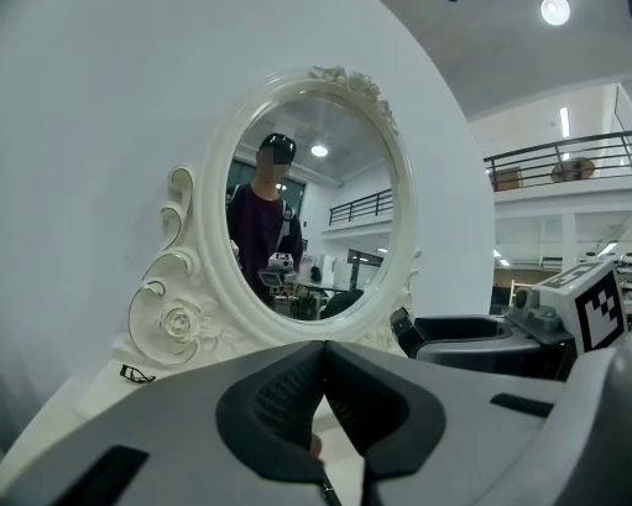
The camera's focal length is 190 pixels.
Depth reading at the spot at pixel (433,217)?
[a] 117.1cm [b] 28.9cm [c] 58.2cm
c
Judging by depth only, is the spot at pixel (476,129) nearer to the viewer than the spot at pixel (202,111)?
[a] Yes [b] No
b
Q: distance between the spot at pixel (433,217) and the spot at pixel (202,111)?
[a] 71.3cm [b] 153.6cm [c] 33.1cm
a
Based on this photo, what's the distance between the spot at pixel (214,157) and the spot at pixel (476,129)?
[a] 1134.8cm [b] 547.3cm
b
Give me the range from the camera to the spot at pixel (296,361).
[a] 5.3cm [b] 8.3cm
b
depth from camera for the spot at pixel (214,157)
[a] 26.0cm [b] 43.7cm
a
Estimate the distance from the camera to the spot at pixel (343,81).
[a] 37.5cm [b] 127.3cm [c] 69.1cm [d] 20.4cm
a
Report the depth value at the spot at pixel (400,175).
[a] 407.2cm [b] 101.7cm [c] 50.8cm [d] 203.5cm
c
